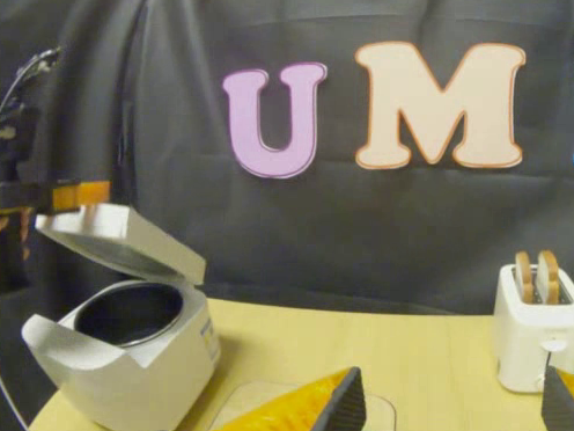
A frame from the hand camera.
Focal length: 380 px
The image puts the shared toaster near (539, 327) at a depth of 0.359 metres.
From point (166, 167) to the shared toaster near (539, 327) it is 0.891 metres.
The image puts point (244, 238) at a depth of 0.938 metres.
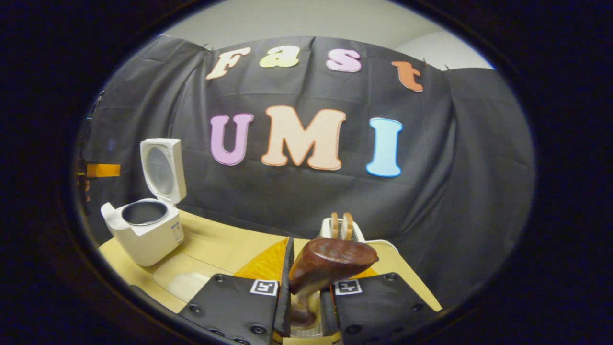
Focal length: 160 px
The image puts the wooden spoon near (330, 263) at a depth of 0.050 metres.
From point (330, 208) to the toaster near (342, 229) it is 0.238 metres.
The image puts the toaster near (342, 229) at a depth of 0.412 metres.
